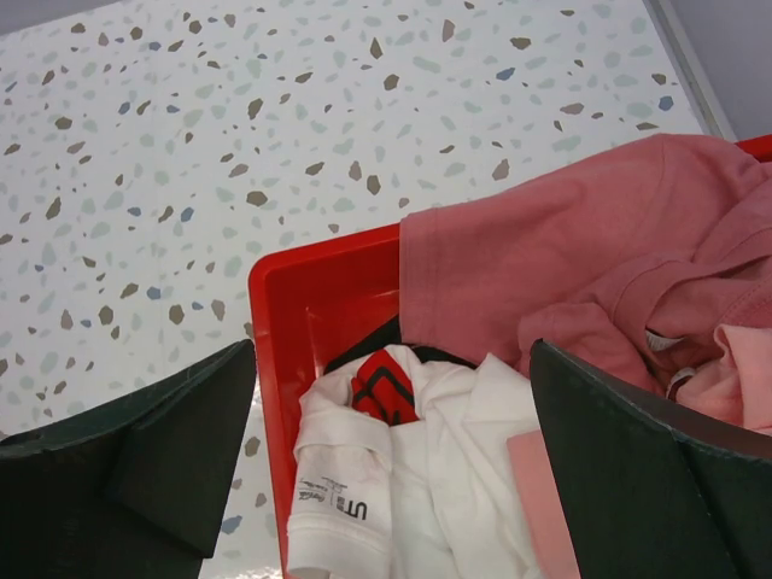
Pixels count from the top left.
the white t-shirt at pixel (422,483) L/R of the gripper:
right
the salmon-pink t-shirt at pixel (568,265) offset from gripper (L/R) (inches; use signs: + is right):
4.7
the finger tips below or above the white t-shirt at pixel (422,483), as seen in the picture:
above
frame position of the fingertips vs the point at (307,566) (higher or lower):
higher
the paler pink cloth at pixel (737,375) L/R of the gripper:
right
